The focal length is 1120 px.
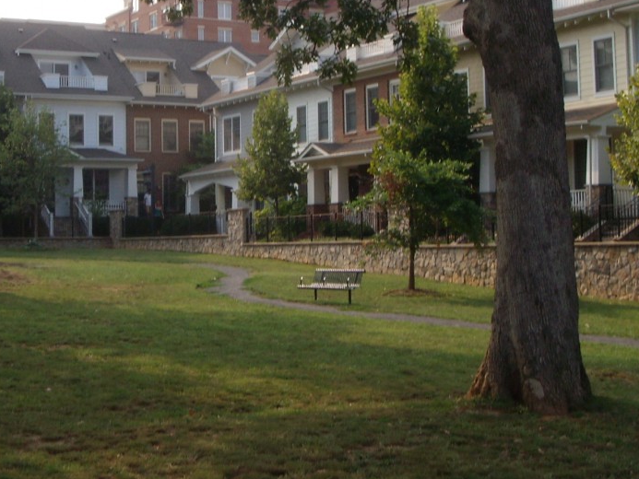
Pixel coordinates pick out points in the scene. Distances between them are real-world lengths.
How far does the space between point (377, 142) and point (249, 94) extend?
51.0 feet

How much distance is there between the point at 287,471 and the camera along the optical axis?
8.15 metres

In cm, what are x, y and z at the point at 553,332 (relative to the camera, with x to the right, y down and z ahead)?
(204, 80, 1001)

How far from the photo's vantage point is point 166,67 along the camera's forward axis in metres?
61.9

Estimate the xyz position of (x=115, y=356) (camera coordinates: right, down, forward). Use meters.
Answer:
(-2.51, 1.45, 13.82)

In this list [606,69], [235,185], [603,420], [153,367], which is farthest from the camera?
[235,185]

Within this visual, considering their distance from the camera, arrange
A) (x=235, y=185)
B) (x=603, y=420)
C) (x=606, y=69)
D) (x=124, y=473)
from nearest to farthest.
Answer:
(x=124, y=473), (x=603, y=420), (x=606, y=69), (x=235, y=185)

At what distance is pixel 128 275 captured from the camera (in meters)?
27.7

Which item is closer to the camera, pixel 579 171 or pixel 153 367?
pixel 153 367

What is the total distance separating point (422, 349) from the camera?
1519 centimetres

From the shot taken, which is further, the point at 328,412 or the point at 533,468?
the point at 328,412

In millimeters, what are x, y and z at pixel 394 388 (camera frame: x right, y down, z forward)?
(769, 1539, 11846)

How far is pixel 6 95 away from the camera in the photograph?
4924cm

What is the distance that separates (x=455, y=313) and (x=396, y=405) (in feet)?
34.4

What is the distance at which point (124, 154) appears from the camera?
55.9 metres

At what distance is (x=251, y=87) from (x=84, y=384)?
3906 centimetres

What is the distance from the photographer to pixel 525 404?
10137 mm

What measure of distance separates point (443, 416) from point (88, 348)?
6.07 meters

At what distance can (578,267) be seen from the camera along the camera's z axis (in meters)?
25.2

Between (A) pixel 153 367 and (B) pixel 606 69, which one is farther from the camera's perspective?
(B) pixel 606 69

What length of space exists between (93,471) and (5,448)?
3.57ft

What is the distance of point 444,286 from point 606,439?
17.8m

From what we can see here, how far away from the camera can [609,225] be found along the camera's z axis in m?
26.5
